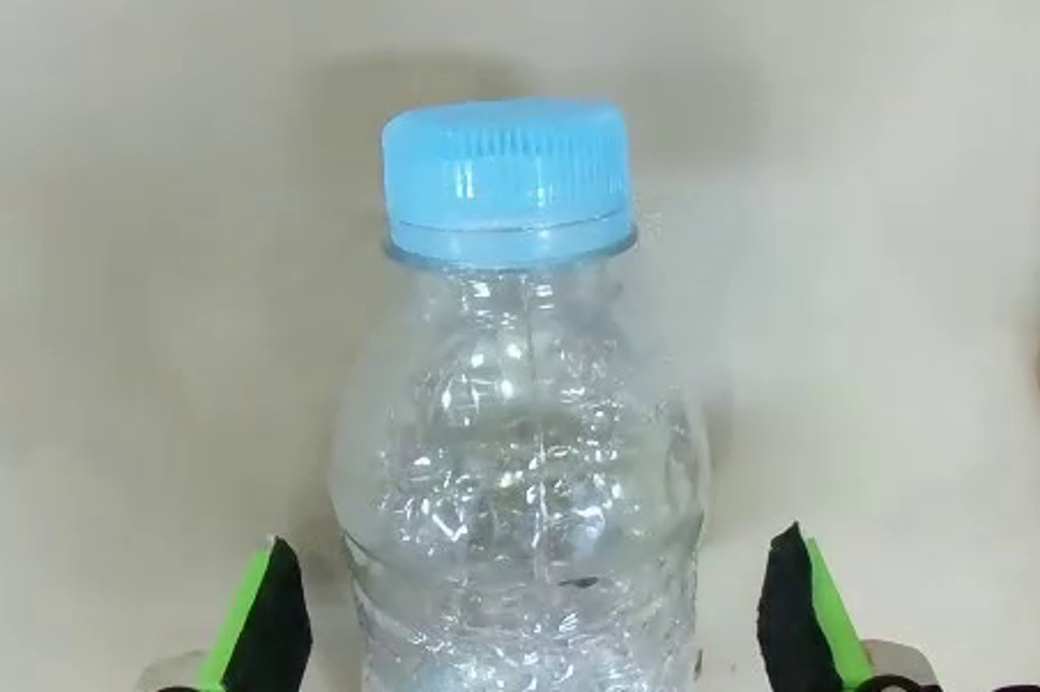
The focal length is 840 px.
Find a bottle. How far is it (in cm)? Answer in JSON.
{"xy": [518, 447], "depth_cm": 10.3}
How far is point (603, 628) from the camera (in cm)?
11.0
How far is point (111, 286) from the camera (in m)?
0.129
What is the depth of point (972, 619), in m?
0.189
